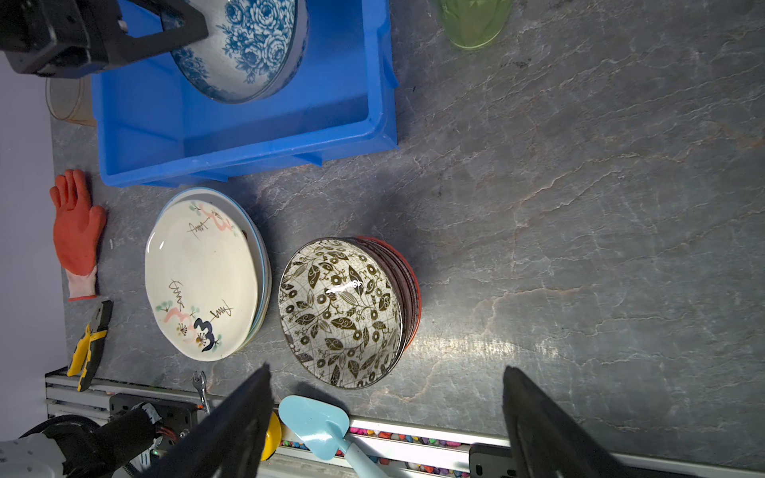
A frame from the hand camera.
Direction in the image for moving the cream floral plate located at [200, 269] to the blue-white bowl located at [243, 63]? Answer up or down.
up

If the blue-white bowl located at [243, 63] is the reference, is the cream floral plate located at [200, 269] farther from the camera or closer?
farther

Please indicate whether the gripper jaws are to the right or left of the blue-white bowl located at [243, 63] in the image.
right

If the goal is to move the gripper away from the cream floral plate located at [200, 269], is the correct sideways direction left or right?
right

